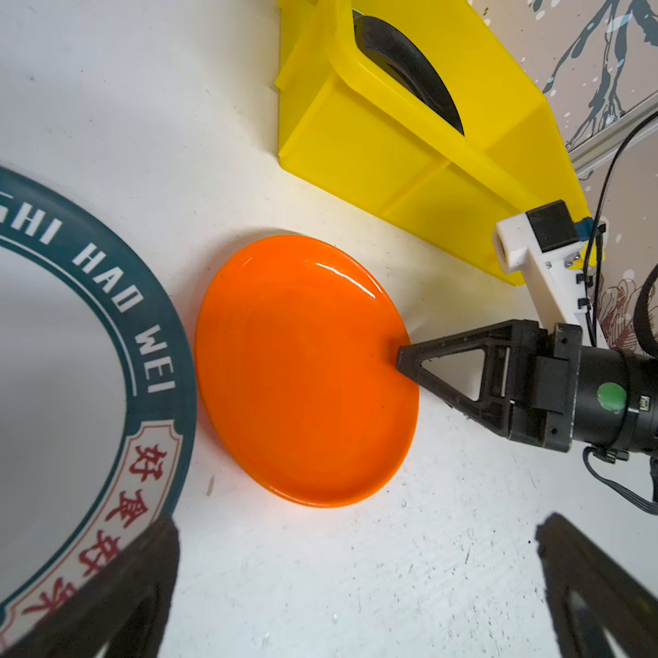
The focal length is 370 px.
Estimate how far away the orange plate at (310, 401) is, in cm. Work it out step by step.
Actual span ≈ 14.5 cm
Opposite edges: (281, 236), (329, 506)
Span in the image = √((329 − 281)² + (506 − 236)²) = 274 px
Depth = focal length × actual span / span in the image = 370 × 14.5 / 274 = 19.6 cm
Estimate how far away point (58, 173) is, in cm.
17.5
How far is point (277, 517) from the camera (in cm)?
18.6
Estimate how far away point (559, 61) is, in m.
0.54
